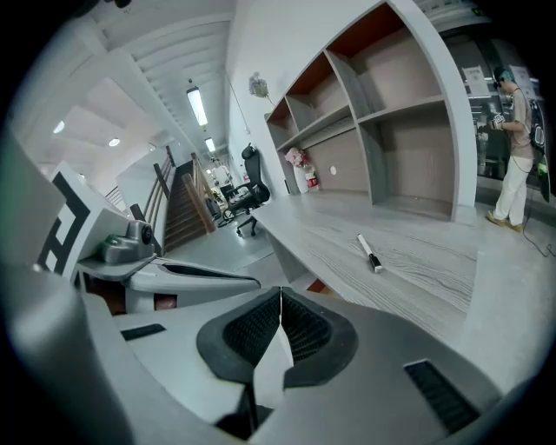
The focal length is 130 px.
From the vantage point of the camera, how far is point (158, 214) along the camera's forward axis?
2647 millimetres

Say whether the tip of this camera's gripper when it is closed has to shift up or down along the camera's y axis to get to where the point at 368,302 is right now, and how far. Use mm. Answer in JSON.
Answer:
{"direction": "down", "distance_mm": 57}

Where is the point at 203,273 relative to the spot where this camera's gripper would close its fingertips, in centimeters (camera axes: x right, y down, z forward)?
(-6.6, -0.6, 0.3)

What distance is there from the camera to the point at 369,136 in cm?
32.2

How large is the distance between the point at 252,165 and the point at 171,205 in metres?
3.15

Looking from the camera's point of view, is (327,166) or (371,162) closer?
(371,162)

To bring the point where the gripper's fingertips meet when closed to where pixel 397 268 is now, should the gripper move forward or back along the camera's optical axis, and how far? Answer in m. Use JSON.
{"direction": "forward", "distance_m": 0.063}

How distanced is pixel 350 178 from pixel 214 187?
392.8cm

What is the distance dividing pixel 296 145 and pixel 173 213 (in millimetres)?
3732

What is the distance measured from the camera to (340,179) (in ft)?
2.08

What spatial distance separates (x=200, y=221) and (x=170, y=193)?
6.967ft

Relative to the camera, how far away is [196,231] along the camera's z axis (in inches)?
99.62

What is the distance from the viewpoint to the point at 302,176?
0.84 metres

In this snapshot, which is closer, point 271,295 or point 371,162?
point 271,295

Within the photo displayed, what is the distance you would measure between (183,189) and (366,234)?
4.52 metres

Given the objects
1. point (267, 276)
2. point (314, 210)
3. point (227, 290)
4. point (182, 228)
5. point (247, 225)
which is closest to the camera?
point (227, 290)

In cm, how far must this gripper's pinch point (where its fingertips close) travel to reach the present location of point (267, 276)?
118.3

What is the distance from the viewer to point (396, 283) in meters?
0.15

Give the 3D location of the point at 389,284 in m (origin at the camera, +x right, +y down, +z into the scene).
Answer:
(0.166, 0.092, 0.153)

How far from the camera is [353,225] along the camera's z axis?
333 millimetres

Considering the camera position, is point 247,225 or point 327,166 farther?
point 247,225

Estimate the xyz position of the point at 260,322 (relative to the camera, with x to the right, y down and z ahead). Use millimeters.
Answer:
(-13, 65, 73)

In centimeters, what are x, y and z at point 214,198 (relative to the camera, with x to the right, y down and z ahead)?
(-189.4, -72.4, 349.7)

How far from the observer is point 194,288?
2.81 inches

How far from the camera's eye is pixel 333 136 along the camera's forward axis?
538 mm

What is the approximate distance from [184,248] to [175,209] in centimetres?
155.0

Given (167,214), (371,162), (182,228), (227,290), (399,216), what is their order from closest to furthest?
(227,290), (399,216), (371,162), (182,228), (167,214)
